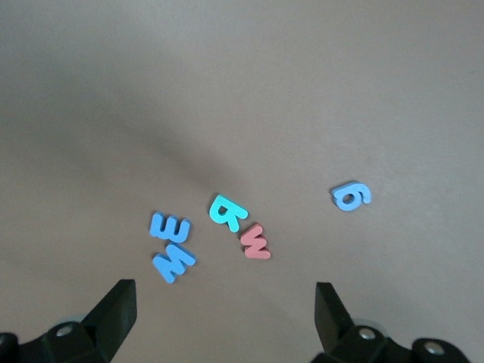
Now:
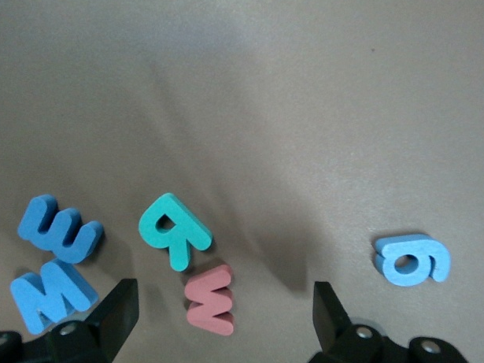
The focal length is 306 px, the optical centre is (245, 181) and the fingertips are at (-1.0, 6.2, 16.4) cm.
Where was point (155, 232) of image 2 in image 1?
[218, 216]
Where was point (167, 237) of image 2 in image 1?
[225, 217]
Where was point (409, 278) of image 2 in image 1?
[352, 205]
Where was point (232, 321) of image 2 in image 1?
[268, 250]
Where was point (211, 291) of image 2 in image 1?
[254, 238]
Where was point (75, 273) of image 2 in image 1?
[183, 247]
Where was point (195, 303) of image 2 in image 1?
[247, 246]
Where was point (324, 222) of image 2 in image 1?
[302, 188]
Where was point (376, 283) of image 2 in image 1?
[336, 212]
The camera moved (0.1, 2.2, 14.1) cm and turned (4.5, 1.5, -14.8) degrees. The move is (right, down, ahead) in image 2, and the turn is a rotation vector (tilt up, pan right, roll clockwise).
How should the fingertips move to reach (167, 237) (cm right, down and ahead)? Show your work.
Match in image 1: (225, 217)
Lens distortion: small
With the camera's turn undone = (225, 217) rotated by (-4.5, -1.5, 14.8) degrees = (205, 234)
Disparity in x = 205 - 167 = 38 px
Pixels from centre = 205 - 245 = -40 px
Depth = (focal length * move right - pixels from centre * move ahead) / disparity = (306 * 0.1 - (-40) * 14.1) / 38 = (30.6 - (-564)) / 38 = 594.6 / 38 = 15.6 cm
Right of the camera = (x - centre x) * depth / focal length = (167 - 245) * 15.6 / 306 = -4.0 cm
Down from the camera = (y - centre y) * depth / focal length = (237 - 181) * 15.6 / 306 = 2.9 cm
From the fingertips = (right, down, depth) - fingertips = (-4.0, 2.9, 15.6) - (-1.0, 6.2, 16.4) = (-3.0, -3.3, -0.8) cm
Is that point where the fingertips would close? no
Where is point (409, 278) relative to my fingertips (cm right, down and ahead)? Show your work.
Match in image 1: (352, 205)
Lens distortion: small
With the camera's turn undone = (352, 205) rotated by (-4.5, -1.5, 14.8) degrees = (332, 255)
Disparity in x = 332 - 409 = -77 px
Pixels from centre = 332 - 245 = 87 px
Depth = (focal length * move right - pixels from centre * move ahead) / disparity = (306 * 0.1 - 87 * 14.1) / (-77) = (30.6 - 1226.7) / (-77) = -1196.1 / (-77) = 15.5 cm
Right of the camera = (x - centre x) * depth / focal length = (409 - 245) * 15.5 / 306 = 8.3 cm
Down from the camera = (y - centre y) * depth / focal length = (278 - 181) * 15.5 / 306 = 4.9 cm
From the fingertips = (right, down, depth) - fingertips = (8.3, 4.9, 15.5) - (-1.0, 6.2, 16.4) = (9.3, -1.3, -0.9) cm
Is that point where the fingertips would close? no
